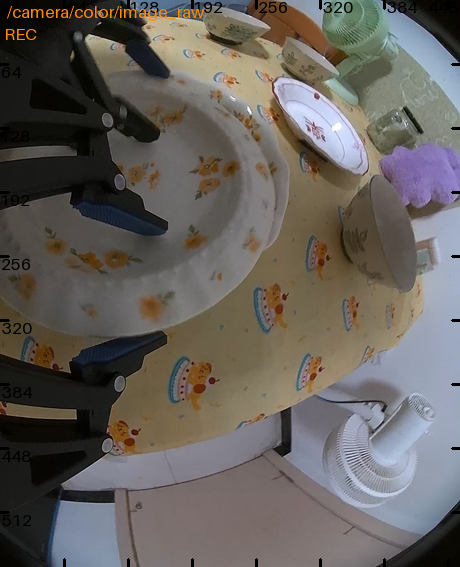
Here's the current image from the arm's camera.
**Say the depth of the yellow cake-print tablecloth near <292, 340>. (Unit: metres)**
0.181 m

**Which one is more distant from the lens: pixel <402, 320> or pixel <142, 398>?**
Pixel <402, 320>

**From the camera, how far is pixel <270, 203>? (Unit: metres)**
0.134 m

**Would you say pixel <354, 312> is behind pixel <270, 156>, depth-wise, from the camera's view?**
Yes

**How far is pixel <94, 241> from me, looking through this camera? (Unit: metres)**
0.113 m

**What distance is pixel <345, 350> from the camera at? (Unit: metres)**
0.208 m

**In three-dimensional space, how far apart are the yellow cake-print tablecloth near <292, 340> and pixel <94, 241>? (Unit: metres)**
0.173 m

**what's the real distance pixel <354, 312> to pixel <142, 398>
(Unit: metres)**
0.235 m

